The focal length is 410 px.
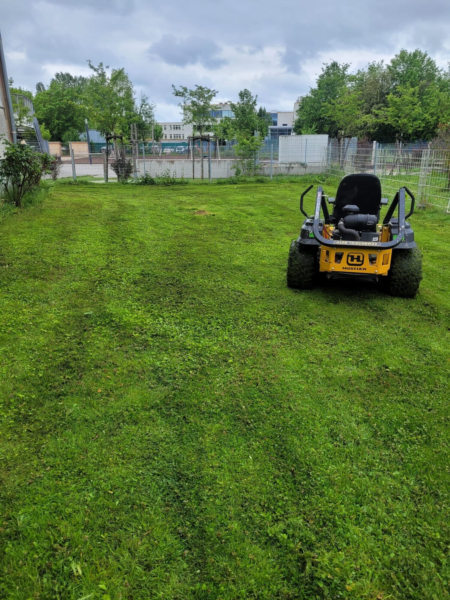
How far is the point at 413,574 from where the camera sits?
183cm

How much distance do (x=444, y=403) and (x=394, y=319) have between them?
57.2 inches

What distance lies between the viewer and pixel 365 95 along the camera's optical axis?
107 ft

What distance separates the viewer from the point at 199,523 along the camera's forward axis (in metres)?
2.06

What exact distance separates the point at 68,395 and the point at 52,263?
3263 mm

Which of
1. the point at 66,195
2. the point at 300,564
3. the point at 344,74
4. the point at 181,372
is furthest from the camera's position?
the point at 344,74

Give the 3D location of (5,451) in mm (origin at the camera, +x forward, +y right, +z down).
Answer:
(2461, -1308, 904)

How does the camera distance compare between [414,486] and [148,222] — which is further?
[148,222]

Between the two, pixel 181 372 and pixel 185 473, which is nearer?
pixel 185 473

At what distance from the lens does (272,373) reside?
3.30 m

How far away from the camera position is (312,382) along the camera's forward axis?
320cm

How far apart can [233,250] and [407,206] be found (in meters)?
6.61

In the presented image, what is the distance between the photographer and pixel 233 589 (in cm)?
177

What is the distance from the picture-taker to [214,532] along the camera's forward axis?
79.2 inches

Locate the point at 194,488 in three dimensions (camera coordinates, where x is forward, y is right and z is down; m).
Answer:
(2.25, -0.17, 1.03)

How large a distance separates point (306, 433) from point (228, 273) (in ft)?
10.8

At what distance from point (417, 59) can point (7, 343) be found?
1632 inches

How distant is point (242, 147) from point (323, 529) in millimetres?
16705

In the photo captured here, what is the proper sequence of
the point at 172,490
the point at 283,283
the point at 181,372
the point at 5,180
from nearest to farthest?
the point at 172,490
the point at 181,372
the point at 283,283
the point at 5,180

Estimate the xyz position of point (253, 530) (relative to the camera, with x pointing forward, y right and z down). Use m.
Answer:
(2.03, 0.14, 1.13)

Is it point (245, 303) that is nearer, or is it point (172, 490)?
point (172, 490)

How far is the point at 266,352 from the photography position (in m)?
3.63

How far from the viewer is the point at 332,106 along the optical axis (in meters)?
24.1
